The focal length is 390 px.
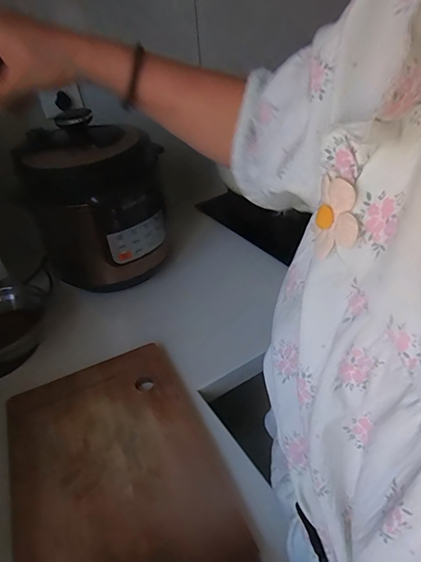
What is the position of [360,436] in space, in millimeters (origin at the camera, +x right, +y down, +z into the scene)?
(96, 100, 252)

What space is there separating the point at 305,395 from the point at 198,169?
3.069 ft

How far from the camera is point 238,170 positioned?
398mm

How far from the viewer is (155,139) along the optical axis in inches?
30.94

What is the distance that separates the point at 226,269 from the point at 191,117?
471 mm

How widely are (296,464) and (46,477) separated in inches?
13.70

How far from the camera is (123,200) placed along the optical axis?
68.3cm

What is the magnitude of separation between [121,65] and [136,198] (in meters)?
0.348

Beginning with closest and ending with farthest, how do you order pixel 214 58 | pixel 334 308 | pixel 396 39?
pixel 396 39 < pixel 334 308 < pixel 214 58

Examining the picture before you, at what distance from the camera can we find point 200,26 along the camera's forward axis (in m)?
0.983

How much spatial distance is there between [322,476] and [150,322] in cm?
57.2

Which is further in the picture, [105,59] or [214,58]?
[214,58]

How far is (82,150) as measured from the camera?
2.246 ft

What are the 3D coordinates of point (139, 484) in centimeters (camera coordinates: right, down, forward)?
(-8.9, 25.2, 47.2)

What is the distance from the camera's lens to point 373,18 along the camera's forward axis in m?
0.210

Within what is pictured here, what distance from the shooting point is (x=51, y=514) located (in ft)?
1.454

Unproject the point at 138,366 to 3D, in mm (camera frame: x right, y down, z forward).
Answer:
(-119, 140, 625)

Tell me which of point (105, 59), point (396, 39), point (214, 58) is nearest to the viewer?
point (396, 39)

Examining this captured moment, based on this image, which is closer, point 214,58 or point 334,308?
point 334,308

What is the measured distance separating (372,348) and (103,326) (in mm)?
604

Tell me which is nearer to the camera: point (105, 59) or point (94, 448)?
point (105, 59)

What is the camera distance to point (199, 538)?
0.425 meters

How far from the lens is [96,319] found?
0.739 metres
